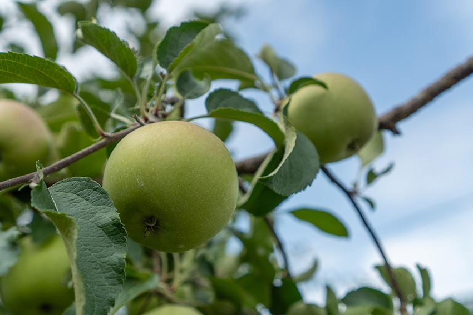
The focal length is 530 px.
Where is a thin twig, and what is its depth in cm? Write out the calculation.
Location: (279, 244)
Edge pixels: (266, 214), (291, 279)
Apparent span = sqrt((291 - 266)^2 + (279 - 214)^2) = 70 px
Real span ≈ 5.4 cm
Depth = focal length * real span / apparent span = 530 * 5.4 / 70 = 40.9 cm
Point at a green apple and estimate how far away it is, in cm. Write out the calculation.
Location: (172, 185)
Edge pixels: (118, 144), (224, 225)
Apparent span = sqrt((224 - 118)^2 + (225 - 144)^2) = 133 px
Real span ≈ 6.3 cm
Depth = focal length * real span / apparent span = 530 * 6.3 / 133 = 25.1 cm
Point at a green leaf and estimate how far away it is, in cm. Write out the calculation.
Location: (220, 62)
Edge pixels: (183, 59), (252, 66)
Apparent span = sqrt((252 - 183)^2 + (66 - 59)^2) = 69 px
Real span ≈ 5.0 cm
Depth = focal length * real span / apparent span = 530 * 5.0 / 69 = 38.4 cm
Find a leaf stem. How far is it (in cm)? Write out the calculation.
Location: (91, 116)
Edge pixels: (75, 93), (106, 137)
Apparent span = sqrt((106 - 75)^2 + (137 - 93)^2) = 54 px
Real span ≈ 2.9 cm
Depth = focal length * real span / apparent span = 530 * 2.9 / 54 = 28.5 cm
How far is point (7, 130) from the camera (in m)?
0.38
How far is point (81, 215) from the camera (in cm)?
23.2
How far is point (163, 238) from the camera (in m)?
0.26
